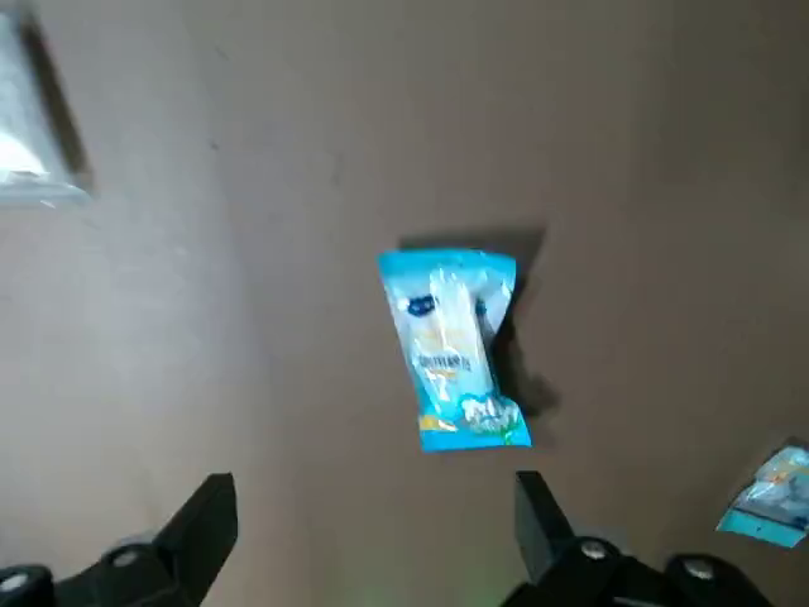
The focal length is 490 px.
L/R of the swabs at [451, 350] w.r.t. gripper: right
forward TCP travel left to the swabs at [451, 350]: 0.202m
